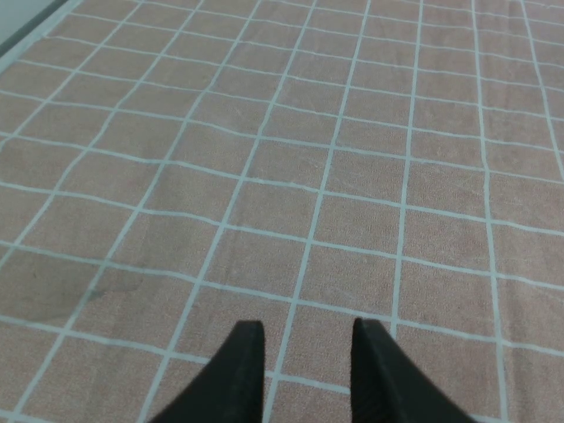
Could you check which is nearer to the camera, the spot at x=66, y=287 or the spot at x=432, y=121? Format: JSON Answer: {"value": "spot at x=66, y=287"}
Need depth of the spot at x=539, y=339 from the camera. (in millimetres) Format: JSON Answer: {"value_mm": 237}
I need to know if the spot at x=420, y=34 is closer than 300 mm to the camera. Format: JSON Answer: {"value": false}
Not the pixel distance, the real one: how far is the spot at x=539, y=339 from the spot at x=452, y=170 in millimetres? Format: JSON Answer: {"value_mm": 115}
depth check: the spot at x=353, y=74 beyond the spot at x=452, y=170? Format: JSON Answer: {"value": true}
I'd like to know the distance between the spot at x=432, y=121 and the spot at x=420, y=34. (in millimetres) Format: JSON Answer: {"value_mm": 123}
